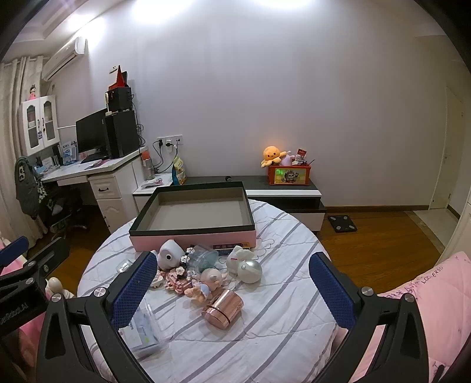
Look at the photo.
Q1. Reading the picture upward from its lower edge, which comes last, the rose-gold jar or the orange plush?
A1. the orange plush

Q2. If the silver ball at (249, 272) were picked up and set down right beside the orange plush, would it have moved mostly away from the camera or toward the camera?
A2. away from the camera

